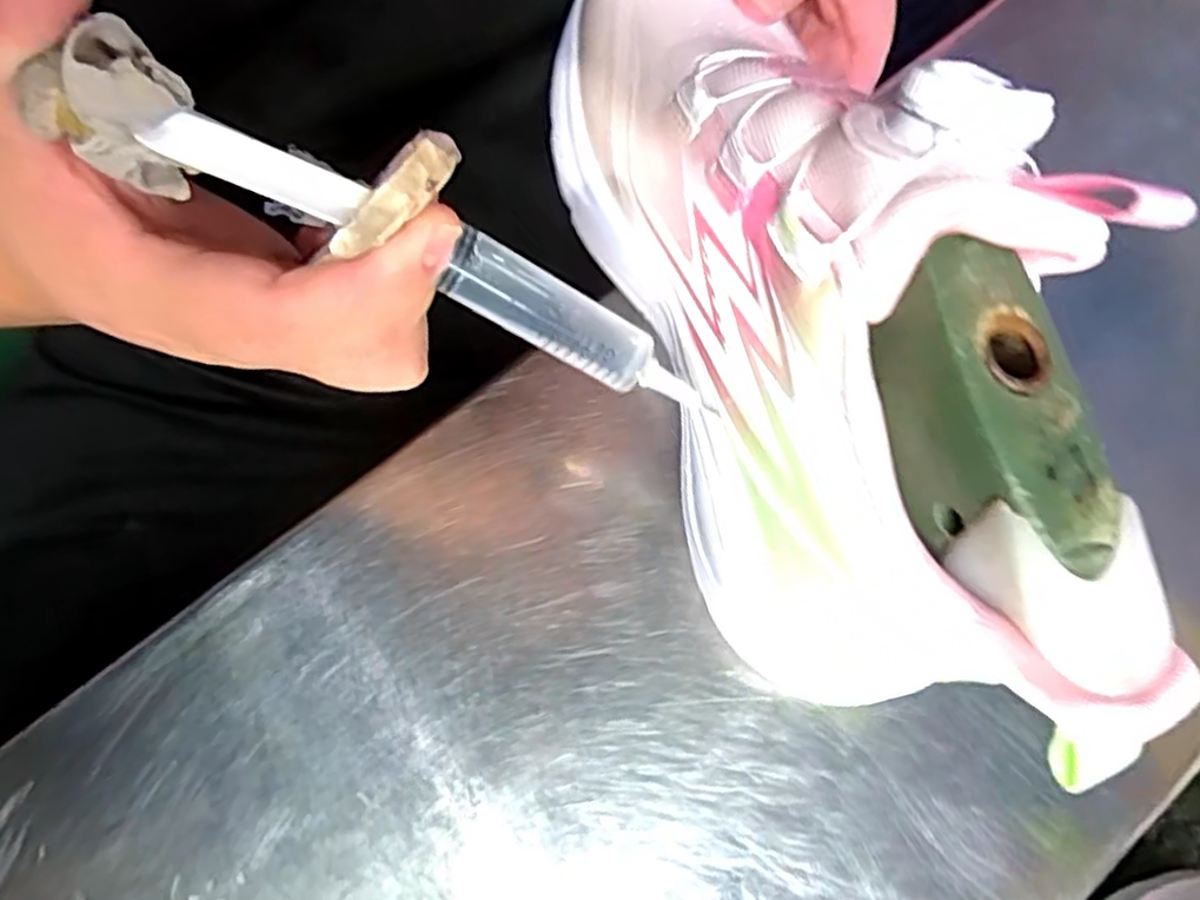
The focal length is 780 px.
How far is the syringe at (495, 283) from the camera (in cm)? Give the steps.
Endpoints: (67, 36), (699, 407)
True size ≈ 16.2 cm
Apparent size = √((699 − 67)² + (407 − 36)²) = 733 px
Depth = focal length × true size / apparent size = 780 × 16.2 / 733 = 17.2 cm
